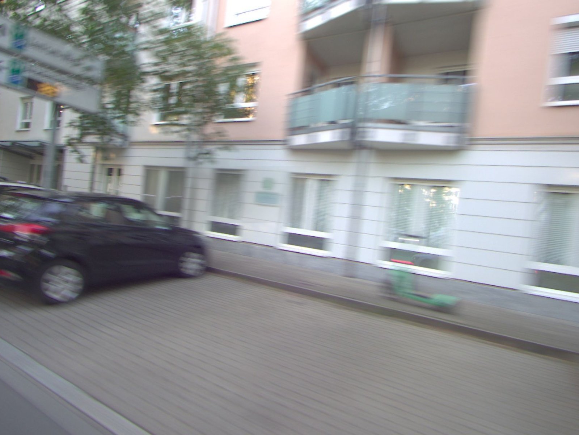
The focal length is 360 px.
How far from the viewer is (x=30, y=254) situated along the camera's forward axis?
4.28m

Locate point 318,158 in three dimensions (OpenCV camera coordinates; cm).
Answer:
(74, -144, 921)

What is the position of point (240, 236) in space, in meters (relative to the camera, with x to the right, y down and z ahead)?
(-1.42, 0.53, 10.33)

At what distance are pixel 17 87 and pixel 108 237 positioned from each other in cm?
309

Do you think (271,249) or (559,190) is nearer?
(559,190)

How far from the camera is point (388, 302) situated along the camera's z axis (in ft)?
20.4

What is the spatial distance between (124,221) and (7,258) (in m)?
1.61

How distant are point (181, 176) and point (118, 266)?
22.2ft

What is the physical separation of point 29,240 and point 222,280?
351cm

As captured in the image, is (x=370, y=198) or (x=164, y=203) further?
(x=164, y=203)

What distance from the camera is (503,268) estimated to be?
7.04 meters

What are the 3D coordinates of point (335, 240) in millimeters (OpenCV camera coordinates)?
(1130, 560, 8838)

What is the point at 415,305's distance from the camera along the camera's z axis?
6085 mm

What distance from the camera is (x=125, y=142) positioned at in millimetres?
13148

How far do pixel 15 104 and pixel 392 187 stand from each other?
784 inches

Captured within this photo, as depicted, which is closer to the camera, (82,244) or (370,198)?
(82,244)

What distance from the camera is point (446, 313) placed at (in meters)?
5.79

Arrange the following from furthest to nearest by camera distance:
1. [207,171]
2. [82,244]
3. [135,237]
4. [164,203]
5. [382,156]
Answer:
[164,203], [207,171], [382,156], [135,237], [82,244]

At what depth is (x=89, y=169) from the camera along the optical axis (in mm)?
14525

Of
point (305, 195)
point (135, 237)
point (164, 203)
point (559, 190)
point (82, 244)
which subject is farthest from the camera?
point (164, 203)

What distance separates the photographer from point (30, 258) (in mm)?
4292

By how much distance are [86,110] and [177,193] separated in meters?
5.12

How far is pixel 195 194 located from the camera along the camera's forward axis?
11334mm
